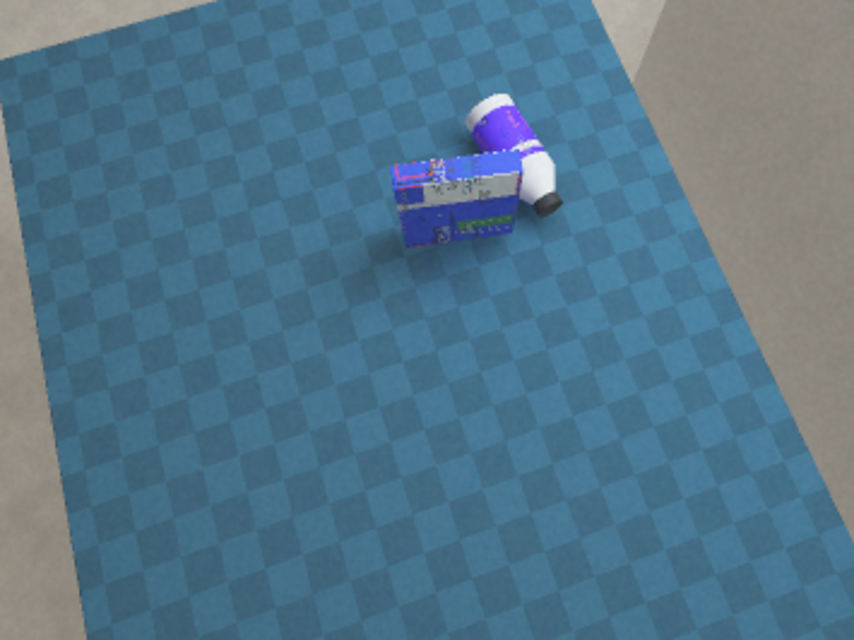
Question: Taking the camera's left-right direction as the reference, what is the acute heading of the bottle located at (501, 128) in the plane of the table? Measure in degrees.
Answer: 62

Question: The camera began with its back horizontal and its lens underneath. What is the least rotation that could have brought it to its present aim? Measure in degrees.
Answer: 15

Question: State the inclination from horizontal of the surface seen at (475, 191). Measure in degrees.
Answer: 89

